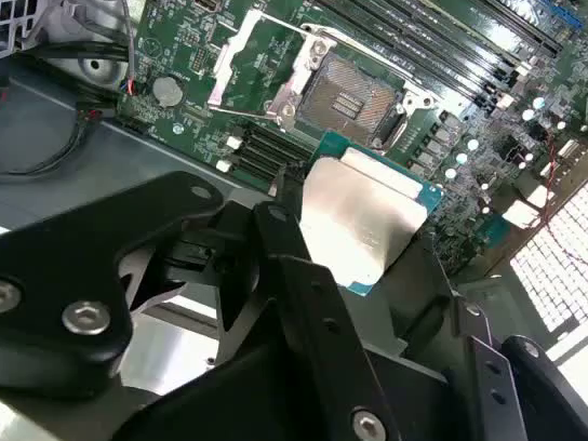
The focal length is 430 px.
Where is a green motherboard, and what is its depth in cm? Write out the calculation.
Pixel: (453, 81)
Endpoints: (138, 130), (586, 130)
Apparent size = 586 - 138 = 448 px
True size: about 31.9 cm
Depth = focal length * true size / apparent size = 430 * 31.9 / 448 = 30.6 cm
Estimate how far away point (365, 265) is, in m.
0.16
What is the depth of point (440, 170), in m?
0.33
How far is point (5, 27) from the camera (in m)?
0.25
